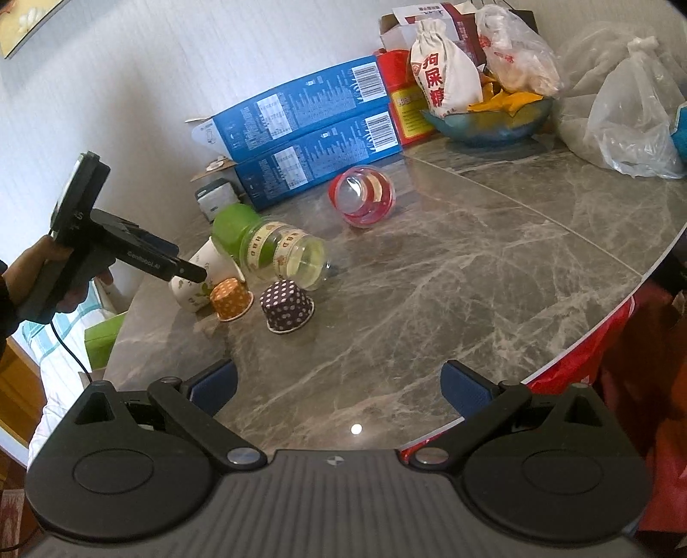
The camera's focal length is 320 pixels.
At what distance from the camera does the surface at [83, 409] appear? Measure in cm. 6.1 centimetres
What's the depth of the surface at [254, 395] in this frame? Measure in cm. 24.4 centimetres
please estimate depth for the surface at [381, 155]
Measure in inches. 22.9 inches
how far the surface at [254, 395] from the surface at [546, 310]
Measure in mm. 237 millimetres
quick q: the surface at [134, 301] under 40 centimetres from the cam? No
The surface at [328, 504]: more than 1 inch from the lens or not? Yes
